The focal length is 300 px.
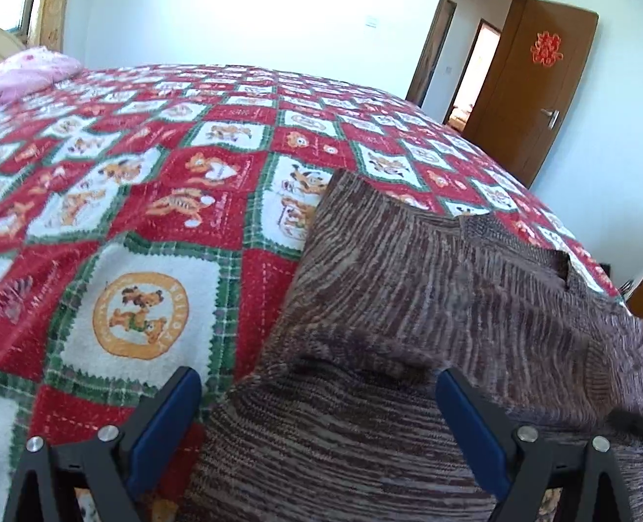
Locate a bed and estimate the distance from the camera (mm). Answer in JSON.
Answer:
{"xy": [80, 208], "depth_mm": 170}

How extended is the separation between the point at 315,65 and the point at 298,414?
7.222 ft

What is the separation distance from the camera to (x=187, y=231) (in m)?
0.17

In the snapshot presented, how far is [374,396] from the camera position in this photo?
0.12m

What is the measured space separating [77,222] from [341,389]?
0.656 ft

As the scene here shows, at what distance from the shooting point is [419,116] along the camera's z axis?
72.6 centimetres

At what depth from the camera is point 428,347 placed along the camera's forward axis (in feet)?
0.46

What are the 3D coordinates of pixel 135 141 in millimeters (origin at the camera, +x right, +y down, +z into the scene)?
(-204, -138, 269)

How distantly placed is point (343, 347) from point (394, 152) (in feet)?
1.14

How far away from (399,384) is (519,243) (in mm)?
251

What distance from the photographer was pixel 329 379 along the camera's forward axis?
0.378 feet

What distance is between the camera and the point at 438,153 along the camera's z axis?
1.564 ft

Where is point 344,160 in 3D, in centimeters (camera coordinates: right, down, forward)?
(2.5, -11.2, 32.0)

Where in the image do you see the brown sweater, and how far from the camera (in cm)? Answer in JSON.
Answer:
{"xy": [424, 306], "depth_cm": 16.2}

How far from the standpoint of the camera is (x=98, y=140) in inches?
10.69

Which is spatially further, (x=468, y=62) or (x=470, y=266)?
(x=468, y=62)

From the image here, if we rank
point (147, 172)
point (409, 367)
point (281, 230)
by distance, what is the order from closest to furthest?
point (409, 367) < point (281, 230) < point (147, 172)

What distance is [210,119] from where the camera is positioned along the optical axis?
33.9cm

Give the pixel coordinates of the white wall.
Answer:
(237, 7)

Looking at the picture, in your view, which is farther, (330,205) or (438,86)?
(438,86)
